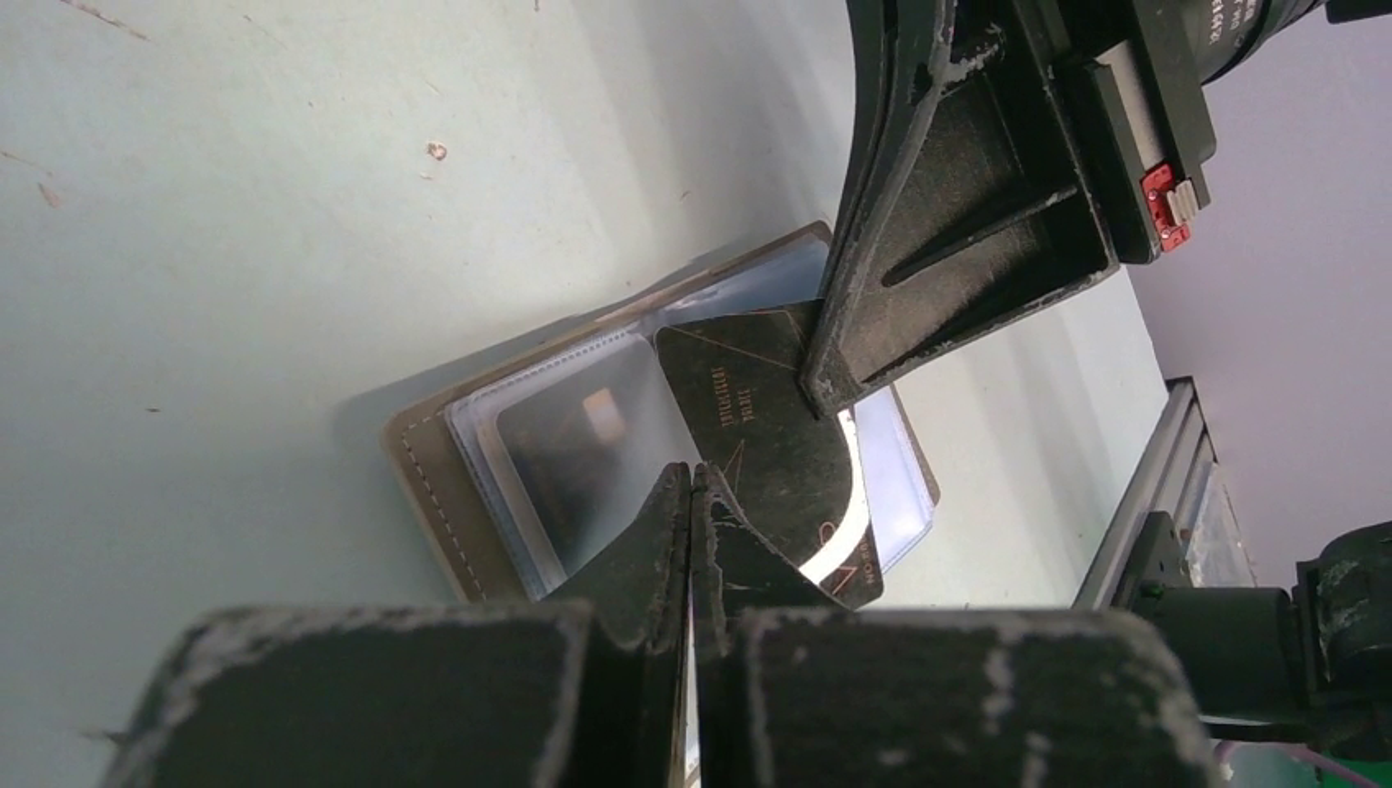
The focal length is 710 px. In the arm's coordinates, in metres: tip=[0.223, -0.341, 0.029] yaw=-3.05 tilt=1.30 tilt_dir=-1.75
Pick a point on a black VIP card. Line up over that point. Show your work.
Black VIP card: at (785, 458)
Going straight down, the gripper lands at: (622, 495)
Offset right in the picture ≈ 0.038 m
Offset up in the picture ≈ 0.012 m
Picture right, in the arm's axes = (cos(yaw), sin(yaw)) = (cos(-3.05), sin(-3.05)) = (-0.996, -0.091)
Picture up, in the arm's axes = (-sin(yaw), cos(yaw)) = (0.091, -0.996)
Move = offset right × picture right + offset up × picture up = 0.038 × (-0.996, -0.091) + 0.012 × (0.091, -0.996) = (-0.037, -0.015) m
Target = tip + move = (0.223, -0.341) + (-0.037, -0.015) = (0.186, -0.356) m
Length of the move = √((-0.037)² + (-0.015)²) = 0.040 m
Lined up already (within 0.02 m)? 0.040 ≥ 0.02, so no
